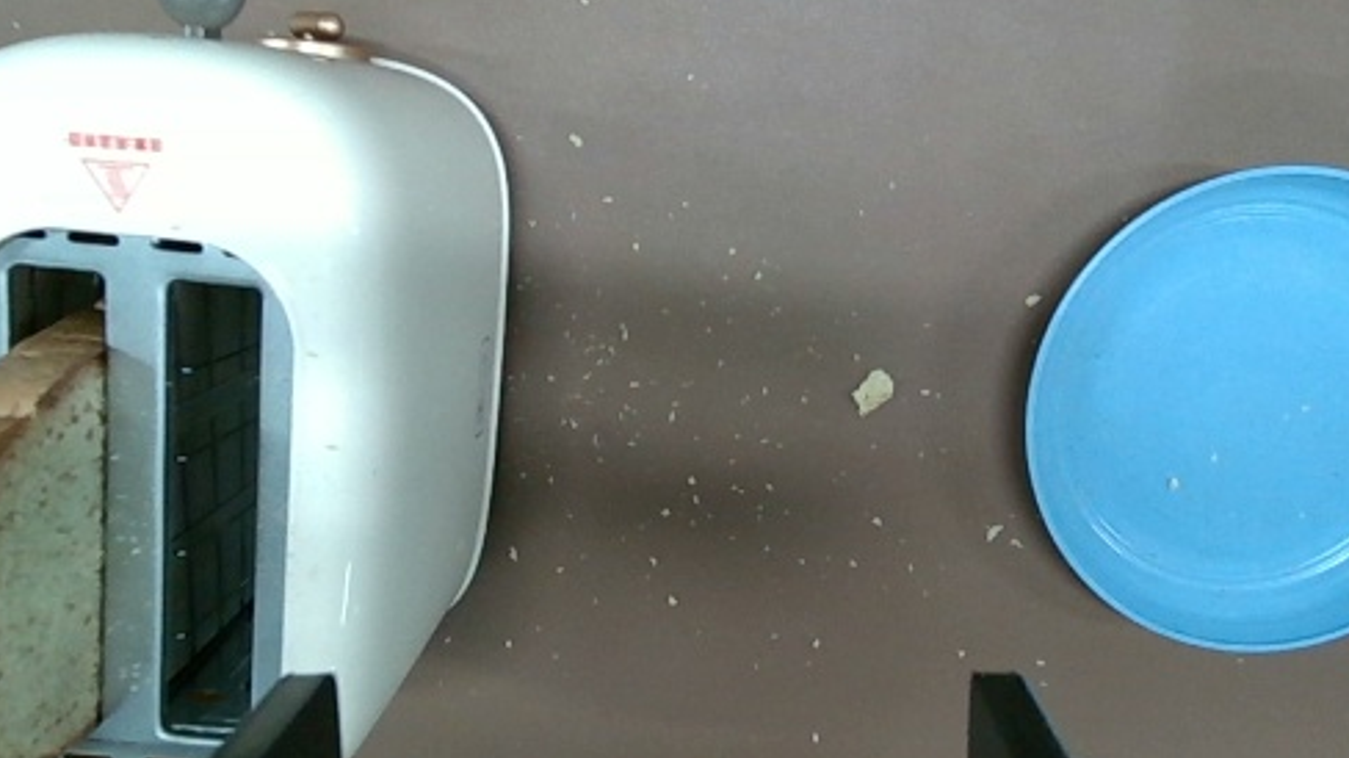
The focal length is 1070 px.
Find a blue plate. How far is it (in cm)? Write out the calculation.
Position in the image: (1278, 391)
Edges: (1274, 170), (1274, 648)
Size in pixels = 648 - 170 = 478 px
Actual size: about 20.0 cm
Depth = focal length * actual size / size in pixels = 1070 * 20.0 / 478 = 44.8 cm
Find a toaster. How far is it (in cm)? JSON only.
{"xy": [277, 211], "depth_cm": 27.1}
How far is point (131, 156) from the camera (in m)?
0.268
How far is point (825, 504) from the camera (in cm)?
45.3
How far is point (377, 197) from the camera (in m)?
0.281
